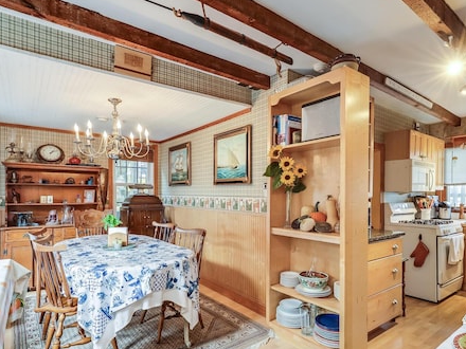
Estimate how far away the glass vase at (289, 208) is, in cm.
266.4
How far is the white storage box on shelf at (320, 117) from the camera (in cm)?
219.7
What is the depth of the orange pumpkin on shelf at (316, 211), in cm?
235.7
